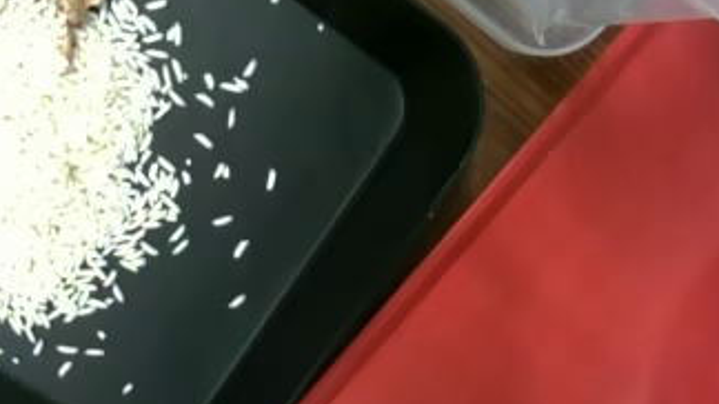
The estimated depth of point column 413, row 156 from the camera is 220 millimeters.
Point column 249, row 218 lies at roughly 226 millimeters from the camera.
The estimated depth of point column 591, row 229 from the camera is 250 millimeters.
